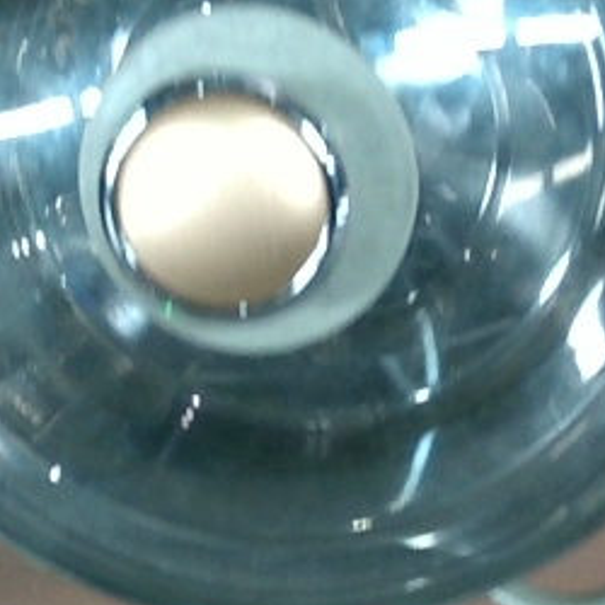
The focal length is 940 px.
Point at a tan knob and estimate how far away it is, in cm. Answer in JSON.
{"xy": [219, 182], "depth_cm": 16.3}
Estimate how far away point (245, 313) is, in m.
0.171
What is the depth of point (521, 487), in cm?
24.0
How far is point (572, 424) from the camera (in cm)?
23.9
